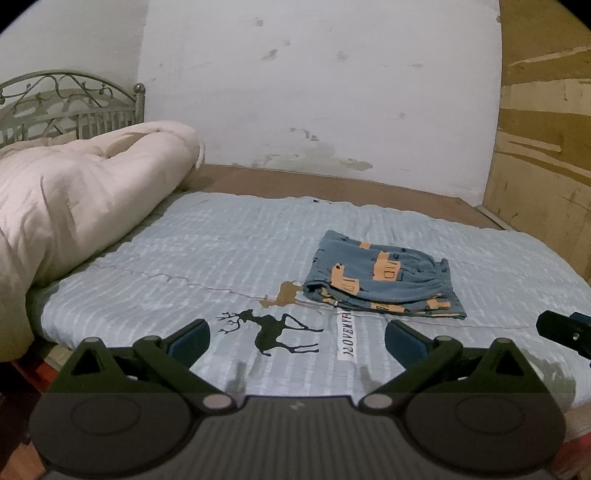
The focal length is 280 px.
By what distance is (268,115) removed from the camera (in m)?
1.431

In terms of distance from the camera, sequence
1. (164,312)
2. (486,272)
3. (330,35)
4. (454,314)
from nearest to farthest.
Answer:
1. (164,312)
2. (454,314)
3. (486,272)
4. (330,35)

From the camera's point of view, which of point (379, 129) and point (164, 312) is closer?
point (164, 312)

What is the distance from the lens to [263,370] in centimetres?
23.3

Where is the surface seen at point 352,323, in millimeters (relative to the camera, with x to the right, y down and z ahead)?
(65, 80, 313)

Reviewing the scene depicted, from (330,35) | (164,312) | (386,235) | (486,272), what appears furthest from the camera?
(330,35)

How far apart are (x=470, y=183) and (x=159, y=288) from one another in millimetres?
1693

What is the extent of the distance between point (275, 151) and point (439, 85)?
1.053 m

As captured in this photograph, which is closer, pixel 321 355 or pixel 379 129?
pixel 321 355

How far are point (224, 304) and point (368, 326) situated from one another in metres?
0.176

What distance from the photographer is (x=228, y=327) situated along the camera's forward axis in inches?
11.31

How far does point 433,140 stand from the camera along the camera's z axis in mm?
1338

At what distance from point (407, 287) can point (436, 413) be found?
337 mm

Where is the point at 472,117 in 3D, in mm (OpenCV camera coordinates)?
(1027, -812, 1221)

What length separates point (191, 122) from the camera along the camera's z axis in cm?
150.3

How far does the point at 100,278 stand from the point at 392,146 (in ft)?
4.918

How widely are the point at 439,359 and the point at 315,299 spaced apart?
0.905 feet

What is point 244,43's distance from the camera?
1.239 meters

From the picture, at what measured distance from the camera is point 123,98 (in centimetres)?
129.2

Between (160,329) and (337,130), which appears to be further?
(337,130)

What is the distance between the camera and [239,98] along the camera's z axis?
140.5 centimetres

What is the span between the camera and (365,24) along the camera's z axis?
1.100 meters

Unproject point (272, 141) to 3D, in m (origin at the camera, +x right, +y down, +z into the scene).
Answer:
(-0.151, -0.664, 1.500)
